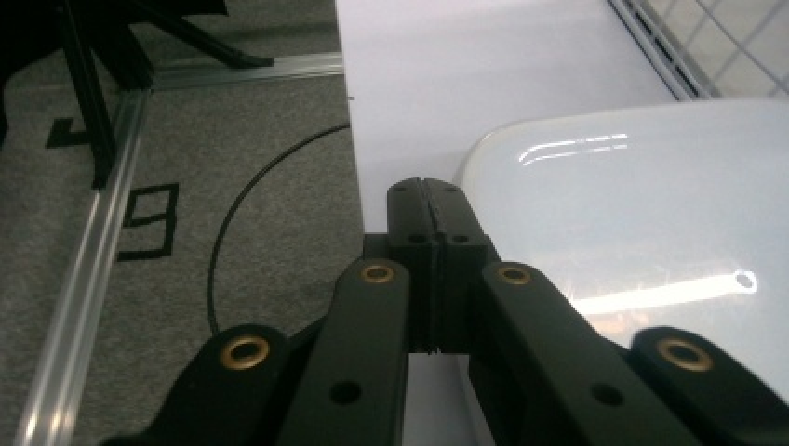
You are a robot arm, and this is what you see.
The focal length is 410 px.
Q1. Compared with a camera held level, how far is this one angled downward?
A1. 60 deg

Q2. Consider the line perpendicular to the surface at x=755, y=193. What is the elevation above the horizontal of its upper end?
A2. 88 deg

